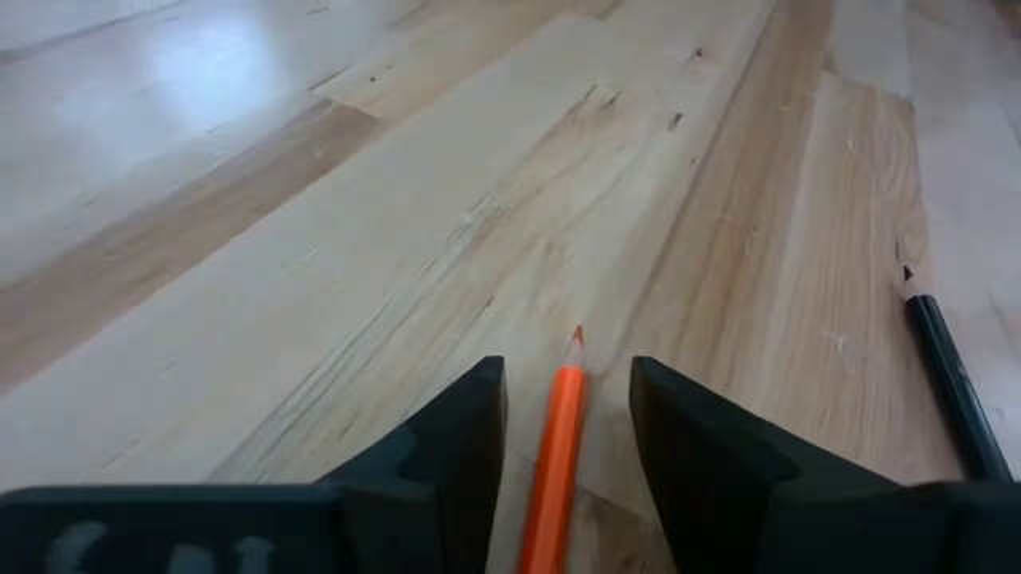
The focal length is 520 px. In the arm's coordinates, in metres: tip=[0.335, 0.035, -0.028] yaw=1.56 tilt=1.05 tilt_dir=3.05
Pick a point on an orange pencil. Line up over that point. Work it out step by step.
Orange pencil: at (555, 455)
Going straight down, the gripper lands at: (561, 386)
Gap right in the image: about -0.002 m
Gap up in the image: about -0.016 m
Image right, in the arm's axes = (cos(yaw), sin(yaw)) = (cos(1.56), sin(1.56)) = (0.011, 1.000)
Image up, in the arm's axes = (-sin(yaw), cos(yaw)) = (-1.000, 0.011)
Move = gap right * image right + gap up * image up = -0.002 * (0.011, 1.000) + (-0.016) * (-1.000, 0.011) = (0.016, -0.002) m
New position = tip + move = (0.335, 0.035) + (0.016, -0.002) = (0.351, 0.033) m
Length of the move = sqrt(0.016^2 + (-0.002)^2) = 0.016 m
Lined up before moving (within 0.02 m)? 0.016 < 0.02, so yes
